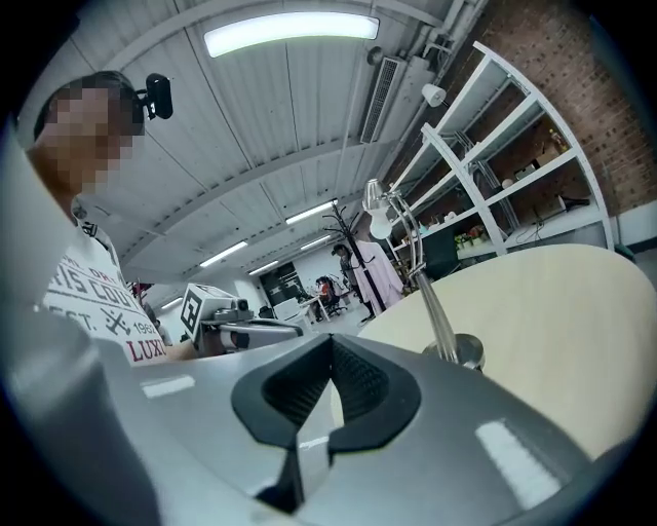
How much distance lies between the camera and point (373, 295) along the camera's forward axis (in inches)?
59.18

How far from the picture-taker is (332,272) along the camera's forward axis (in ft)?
15.163

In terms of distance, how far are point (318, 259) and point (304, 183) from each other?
95.30 inches

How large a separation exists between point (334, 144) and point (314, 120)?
51.1cm

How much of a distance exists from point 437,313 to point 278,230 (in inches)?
153.55

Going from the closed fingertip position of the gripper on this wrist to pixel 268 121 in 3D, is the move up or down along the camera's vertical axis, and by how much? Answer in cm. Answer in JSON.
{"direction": "up", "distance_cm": 157.4}

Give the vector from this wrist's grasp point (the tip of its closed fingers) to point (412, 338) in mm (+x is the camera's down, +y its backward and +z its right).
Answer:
(212, -341, 276)

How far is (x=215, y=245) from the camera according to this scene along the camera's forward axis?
3.078 metres

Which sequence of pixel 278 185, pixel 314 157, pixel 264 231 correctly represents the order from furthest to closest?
pixel 264 231
pixel 278 185
pixel 314 157

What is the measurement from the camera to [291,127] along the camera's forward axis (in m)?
1.519

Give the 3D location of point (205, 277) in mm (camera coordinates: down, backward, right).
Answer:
(636, -4341, -4192)

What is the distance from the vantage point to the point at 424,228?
6.540 feet

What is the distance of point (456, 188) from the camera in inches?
50.16

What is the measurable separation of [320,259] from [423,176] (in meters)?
3.416

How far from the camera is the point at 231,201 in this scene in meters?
2.220

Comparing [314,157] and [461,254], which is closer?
[461,254]

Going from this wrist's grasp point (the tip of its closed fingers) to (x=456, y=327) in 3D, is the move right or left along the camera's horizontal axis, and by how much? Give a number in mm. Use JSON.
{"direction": "right", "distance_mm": 382}

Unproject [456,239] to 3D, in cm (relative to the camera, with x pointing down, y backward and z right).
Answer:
(-24.9, -169.9, 164.1)

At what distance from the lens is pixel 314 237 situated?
15.670 ft

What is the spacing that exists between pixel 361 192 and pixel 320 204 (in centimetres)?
157.6

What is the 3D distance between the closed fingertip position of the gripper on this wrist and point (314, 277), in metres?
4.526

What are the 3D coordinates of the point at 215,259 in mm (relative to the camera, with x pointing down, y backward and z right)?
(10, -2814, -2438)

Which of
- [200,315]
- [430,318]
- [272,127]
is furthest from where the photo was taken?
[272,127]

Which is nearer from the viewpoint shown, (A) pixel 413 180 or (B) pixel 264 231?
(A) pixel 413 180

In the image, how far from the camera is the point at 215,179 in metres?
1.652

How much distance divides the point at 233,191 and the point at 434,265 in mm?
2659

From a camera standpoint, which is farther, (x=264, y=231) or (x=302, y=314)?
(x=264, y=231)
